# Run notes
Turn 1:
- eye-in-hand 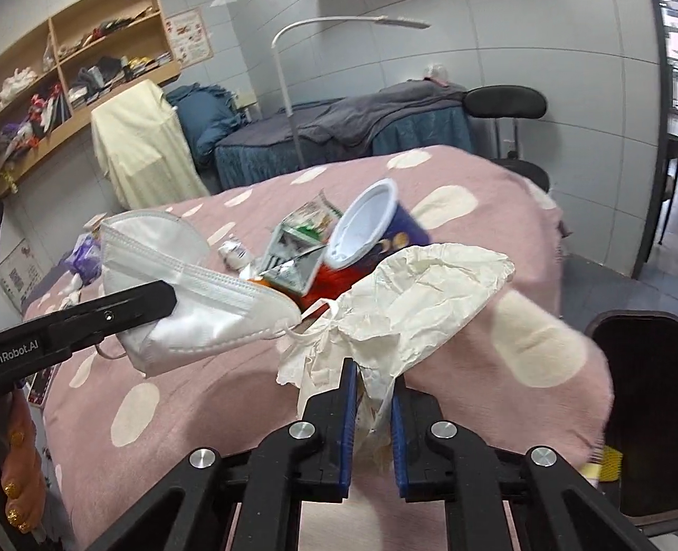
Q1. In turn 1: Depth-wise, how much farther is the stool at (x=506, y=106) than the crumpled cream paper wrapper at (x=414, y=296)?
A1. 815 millimetres

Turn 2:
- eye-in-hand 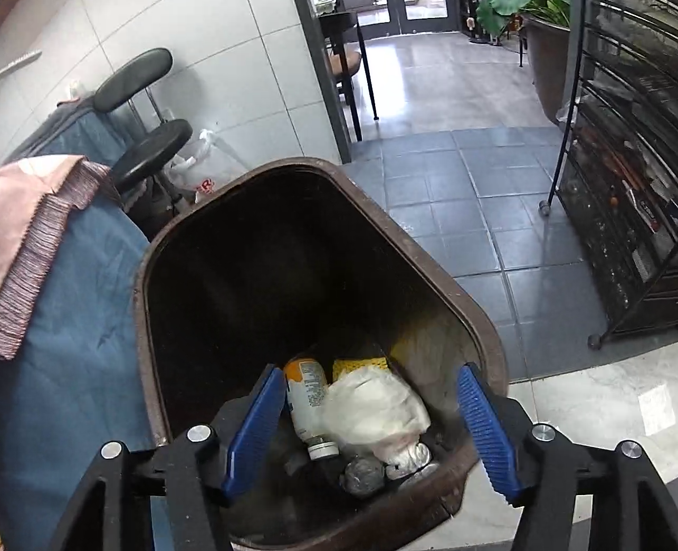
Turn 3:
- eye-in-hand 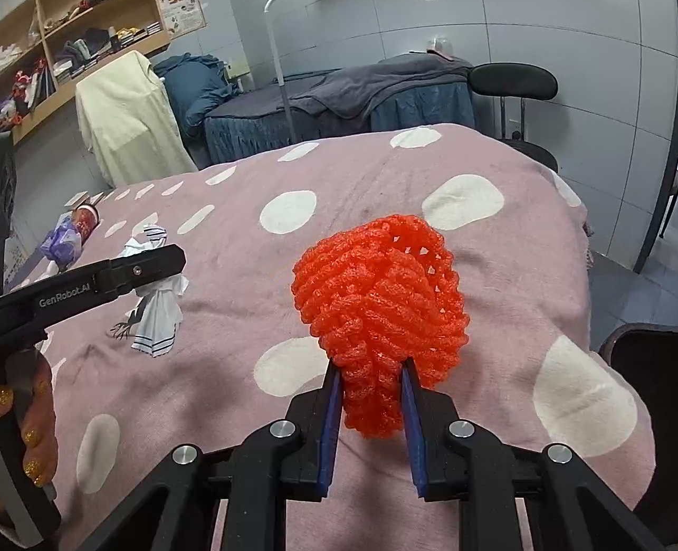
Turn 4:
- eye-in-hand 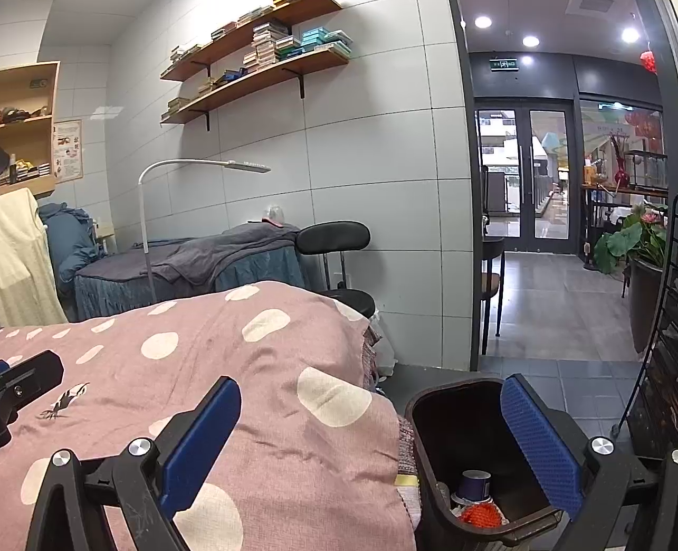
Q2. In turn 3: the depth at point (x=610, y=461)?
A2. 98 millimetres

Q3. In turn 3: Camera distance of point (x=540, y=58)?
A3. 781 millimetres

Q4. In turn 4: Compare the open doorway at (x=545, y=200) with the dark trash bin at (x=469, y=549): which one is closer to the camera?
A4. the dark trash bin

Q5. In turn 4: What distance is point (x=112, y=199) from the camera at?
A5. 2471 millimetres

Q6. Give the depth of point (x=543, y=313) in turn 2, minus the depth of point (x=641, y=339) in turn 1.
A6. 336 millimetres

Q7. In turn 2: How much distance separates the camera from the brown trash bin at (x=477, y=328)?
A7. 159 millimetres

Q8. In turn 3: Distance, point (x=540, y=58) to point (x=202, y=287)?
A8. 1225 millimetres

